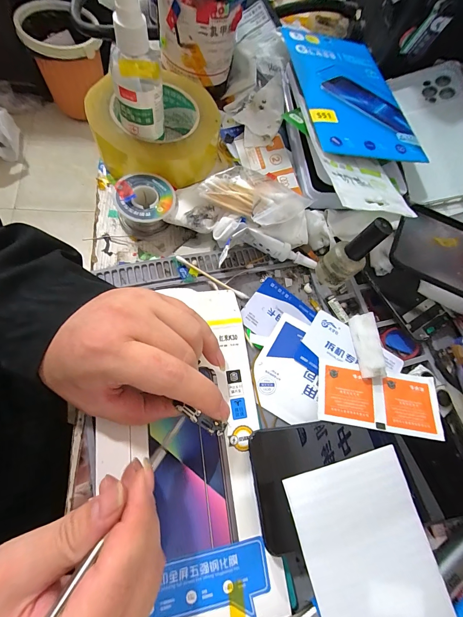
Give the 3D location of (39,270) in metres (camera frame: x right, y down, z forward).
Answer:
(-0.124, -0.025, 0.184)

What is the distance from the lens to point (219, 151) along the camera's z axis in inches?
12.65

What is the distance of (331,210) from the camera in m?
0.296

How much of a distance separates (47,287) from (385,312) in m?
0.296

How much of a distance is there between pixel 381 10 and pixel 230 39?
215mm

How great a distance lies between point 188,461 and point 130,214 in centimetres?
20.7

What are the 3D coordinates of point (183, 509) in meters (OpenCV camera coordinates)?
(-0.033, 0.139, 0.197)

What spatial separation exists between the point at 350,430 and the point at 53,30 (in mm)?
1697

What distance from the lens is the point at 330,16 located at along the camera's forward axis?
0.439 meters

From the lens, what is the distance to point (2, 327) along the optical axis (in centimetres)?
17.3

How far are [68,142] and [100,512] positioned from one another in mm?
1494

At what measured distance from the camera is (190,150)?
269mm

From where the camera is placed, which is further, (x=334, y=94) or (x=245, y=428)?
(x=334, y=94)

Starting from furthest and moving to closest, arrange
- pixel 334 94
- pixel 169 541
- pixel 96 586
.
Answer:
1. pixel 334 94
2. pixel 169 541
3. pixel 96 586

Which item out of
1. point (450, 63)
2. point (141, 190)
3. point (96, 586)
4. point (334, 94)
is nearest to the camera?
point (96, 586)

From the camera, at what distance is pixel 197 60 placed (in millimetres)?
301

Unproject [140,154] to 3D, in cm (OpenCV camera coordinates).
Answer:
(-8.2, -13.9, 25.8)

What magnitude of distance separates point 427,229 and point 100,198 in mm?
328

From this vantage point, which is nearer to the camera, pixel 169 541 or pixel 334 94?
pixel 169 541

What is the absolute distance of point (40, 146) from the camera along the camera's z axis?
3.842 feet

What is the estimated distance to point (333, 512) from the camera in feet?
0.599

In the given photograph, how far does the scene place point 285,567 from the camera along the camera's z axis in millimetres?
197

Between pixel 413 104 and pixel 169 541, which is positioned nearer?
pixel 169 541
